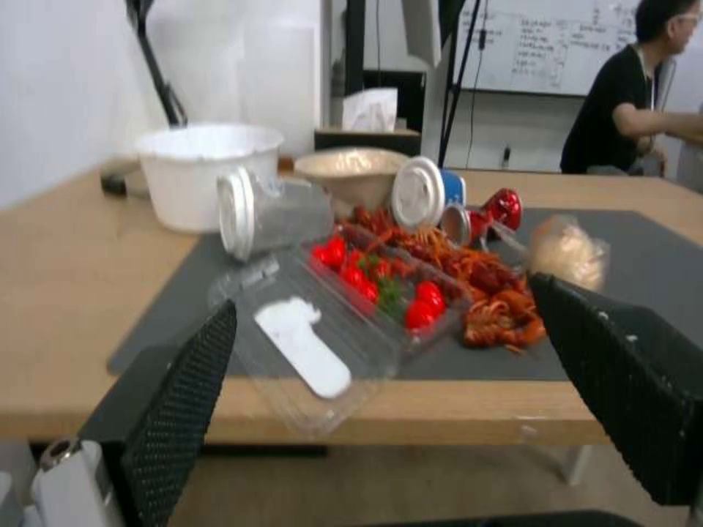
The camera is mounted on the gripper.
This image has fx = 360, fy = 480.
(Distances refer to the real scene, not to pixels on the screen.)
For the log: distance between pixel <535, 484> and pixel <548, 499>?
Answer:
approximately 49mm
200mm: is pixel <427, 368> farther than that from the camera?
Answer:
yes
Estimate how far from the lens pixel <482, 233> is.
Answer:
approximately 479mm
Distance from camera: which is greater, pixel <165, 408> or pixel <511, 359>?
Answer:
pixel <511, 359>
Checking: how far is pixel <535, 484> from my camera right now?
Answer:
approximately 1122mm
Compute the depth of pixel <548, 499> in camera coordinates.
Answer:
approximately 1079mm
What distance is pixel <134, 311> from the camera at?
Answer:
approximately 359mm
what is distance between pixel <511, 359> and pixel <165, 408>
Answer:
approximately 305mm
